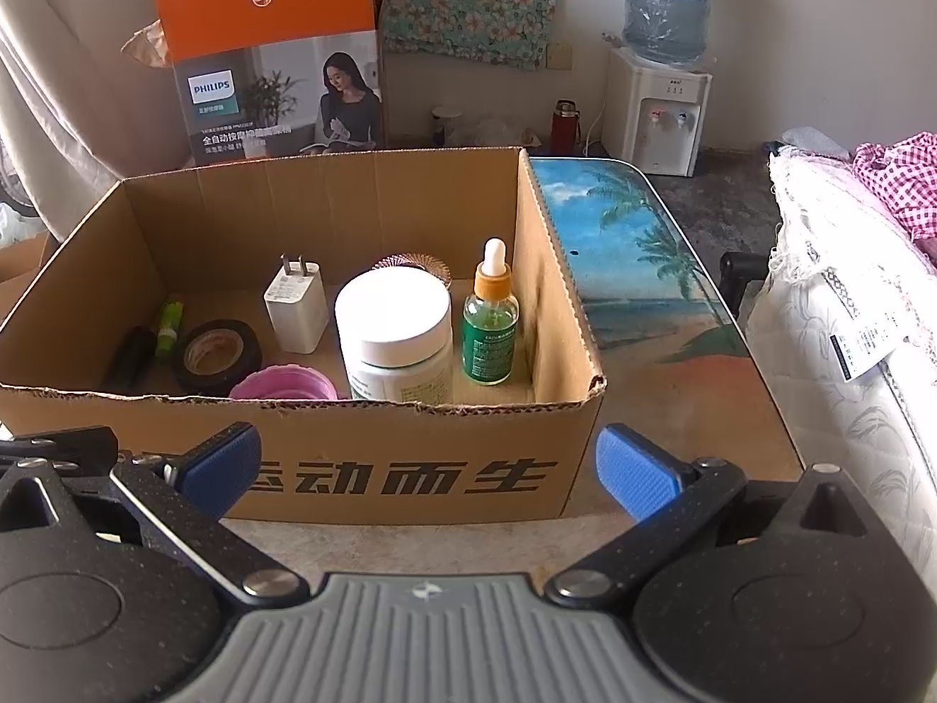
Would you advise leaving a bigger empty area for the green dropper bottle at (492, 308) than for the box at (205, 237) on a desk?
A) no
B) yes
A

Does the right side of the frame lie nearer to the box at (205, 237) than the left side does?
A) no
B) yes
A

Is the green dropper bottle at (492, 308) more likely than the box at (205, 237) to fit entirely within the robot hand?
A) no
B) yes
B

